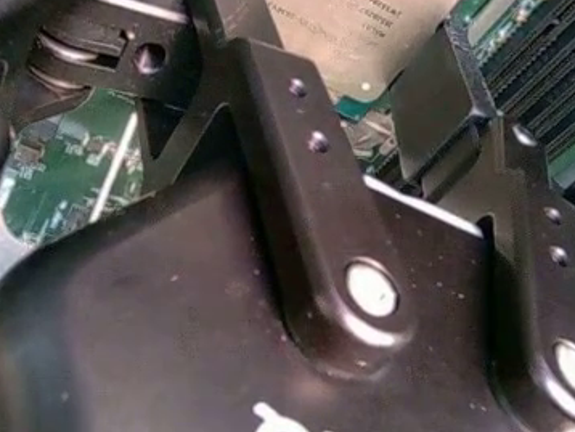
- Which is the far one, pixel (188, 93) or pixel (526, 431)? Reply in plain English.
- Of pixel (188, 93) and pixel (526, 431), the more remote from the camera is pixel (188, 93).
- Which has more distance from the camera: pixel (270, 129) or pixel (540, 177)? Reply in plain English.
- Measured from the camera, the farther of pixel (540, 177) and pixel (270, 129) is pixel (540, 177).
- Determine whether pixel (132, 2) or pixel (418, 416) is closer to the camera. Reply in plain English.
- Between pixel (132, 2) and pixel (418, 416), the one that comes first in depth is pixel (418, 416).
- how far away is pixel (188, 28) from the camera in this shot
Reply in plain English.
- The z-distance from the camera to pixel (188, 28) is 99 millimeters.
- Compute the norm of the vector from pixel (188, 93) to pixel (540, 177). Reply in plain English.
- The vector from pixel (188, 93) to pixel (540, 177) has a length of 59 millimeters.
